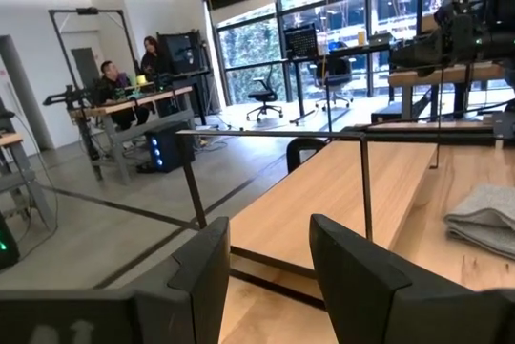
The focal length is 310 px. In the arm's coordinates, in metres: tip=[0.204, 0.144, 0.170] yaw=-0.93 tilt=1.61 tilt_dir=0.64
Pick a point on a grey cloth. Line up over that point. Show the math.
Grey cloth: pixel (494, 220)
Spot straight below the gripper: below the picture
Error right in the picture ≈ 0.258 m
Error up in the picture ≈ 0.219 m
Picture right, in the arm's axes = (cos(yaw), sin(yaw)) = (cos(-0.93), sin(-0.93)) = (0.598, -0.802)
Picture up, in the arm's axes = (-sin(yaw), cos(yaw)) = (0.802, 0.598)
Move = error right * picture right + error up * picture up = 0.258 * (0.598, -0.802) + 0.219 * (0.802, 0.598) = (0.330, -0.076) m
Goal = tip + move = (0.204, 0.144) + (0.330, -0.076) = (0.534, 0.068) m
Distance to move = sqrt(0.330^2 + (-0.076)^2) = 0.339 m
Lined up to begin with (within 0.02 m)? 0.339 >= 0.02, so no
